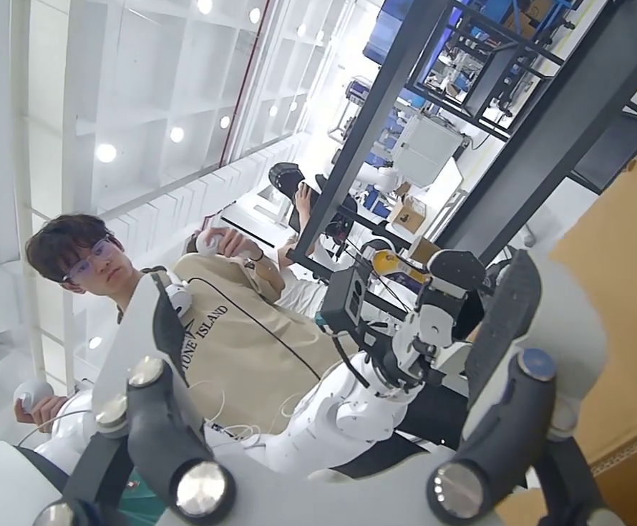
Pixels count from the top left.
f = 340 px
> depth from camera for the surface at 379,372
40.6cm
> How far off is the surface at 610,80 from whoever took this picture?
49.5cm
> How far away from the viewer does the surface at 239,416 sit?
81.4cm
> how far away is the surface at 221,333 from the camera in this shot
88.9cm
